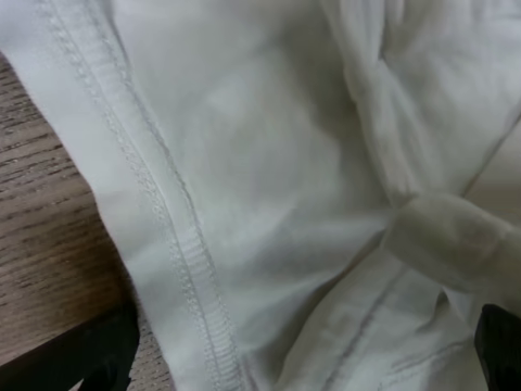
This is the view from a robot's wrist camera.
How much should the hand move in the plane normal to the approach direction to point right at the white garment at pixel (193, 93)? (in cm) 2.8 cm to the left / 5.7 cm up
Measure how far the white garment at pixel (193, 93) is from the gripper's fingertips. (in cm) approx. 6.6 cm
